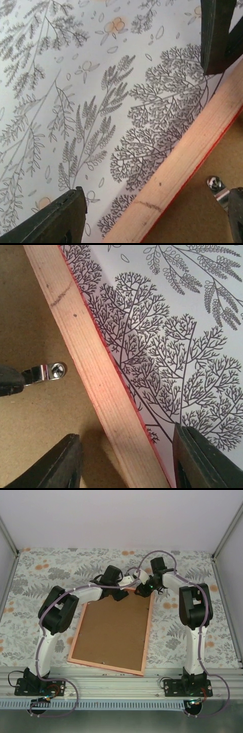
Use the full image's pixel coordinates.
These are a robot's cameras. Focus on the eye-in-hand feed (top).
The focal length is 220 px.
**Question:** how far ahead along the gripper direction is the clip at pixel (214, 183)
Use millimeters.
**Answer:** 15 mm

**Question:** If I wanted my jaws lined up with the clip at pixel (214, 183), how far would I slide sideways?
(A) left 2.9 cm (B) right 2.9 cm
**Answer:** (B) right 2.9 cm

